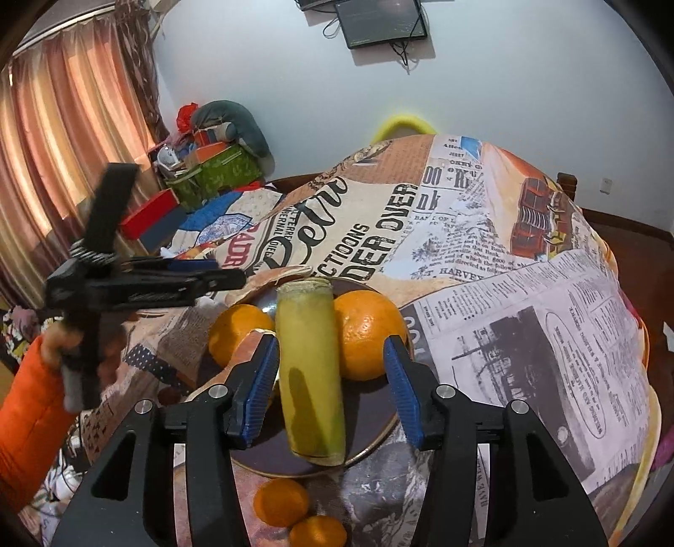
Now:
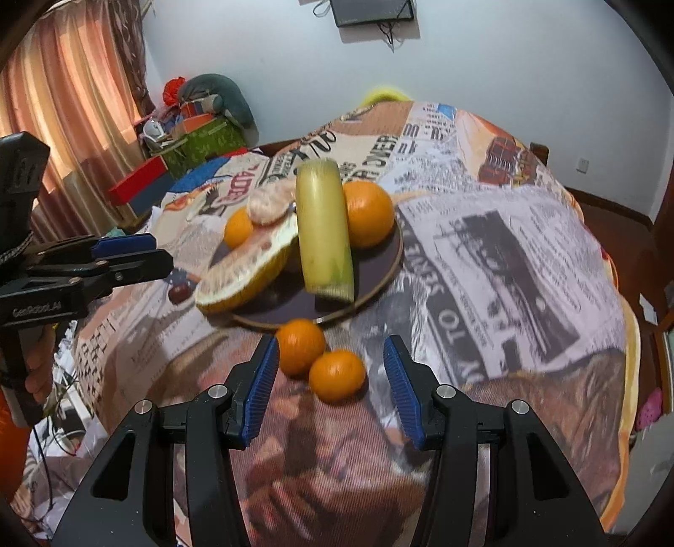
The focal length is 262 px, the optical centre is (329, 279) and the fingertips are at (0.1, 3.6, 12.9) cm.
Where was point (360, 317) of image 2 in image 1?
[352, 470]
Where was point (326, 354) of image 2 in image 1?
[309, 520]
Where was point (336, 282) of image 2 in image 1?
[322, 453]
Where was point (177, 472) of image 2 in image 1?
out of view
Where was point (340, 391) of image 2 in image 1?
out of view
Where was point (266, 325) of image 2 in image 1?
[255, 470]
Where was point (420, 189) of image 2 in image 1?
[442, 275]
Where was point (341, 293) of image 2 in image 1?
[328, 463]
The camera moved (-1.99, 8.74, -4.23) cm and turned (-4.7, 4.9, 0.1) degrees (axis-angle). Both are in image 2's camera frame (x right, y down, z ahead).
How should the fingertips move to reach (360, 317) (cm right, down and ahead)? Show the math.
In image 1: (352, 470)
Lens distortion: too large to triangulate
Estimated depth: about 19.3 cm
Right of the camera = (x - centre x) * depth / focal length = (360 - 329) * 19.3 / 262 = 2.3 cm
Down from the camera = (y - centre y) * depth / focal length = (317 - 279) * 19.3 / 262 = 2.8 cm
From the fingertips = (right, down, depth) - fingertips = (2.3, 2.8, 19.3) - (0.1, 3.6, 12.9) = (2.2, -0.8, 6.4) cm
Between the fingers? no
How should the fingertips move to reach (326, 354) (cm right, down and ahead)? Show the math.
In image 1: (309, 520)
Lens distortion: too large to triangulate
Estimated depth: about 15.2 cm
Right of the camera: about -0.2 cm
Down from the camera: about 4.5 cm
From the fingertips = (right, down, depth) - fingertips = (-0.2, 4.5, 15.2) - (0.1, 3.6, 12.9) = (-0.3, 0.9, 2.3) cm
Between the fingers? no
